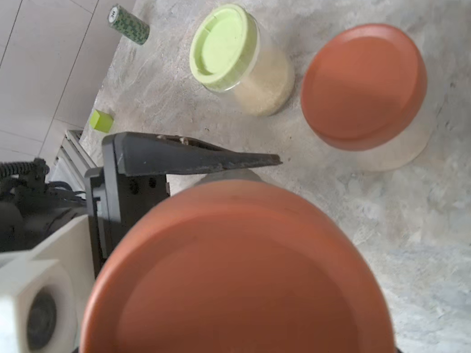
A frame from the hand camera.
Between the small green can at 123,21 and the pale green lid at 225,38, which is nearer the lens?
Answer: pale green lid
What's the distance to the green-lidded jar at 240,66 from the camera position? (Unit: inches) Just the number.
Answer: 11.9
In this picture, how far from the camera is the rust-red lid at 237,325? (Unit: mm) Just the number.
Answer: 77
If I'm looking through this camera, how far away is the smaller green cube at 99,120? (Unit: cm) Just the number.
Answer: 61.5
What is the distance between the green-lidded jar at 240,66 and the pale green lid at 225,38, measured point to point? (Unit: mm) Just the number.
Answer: 44
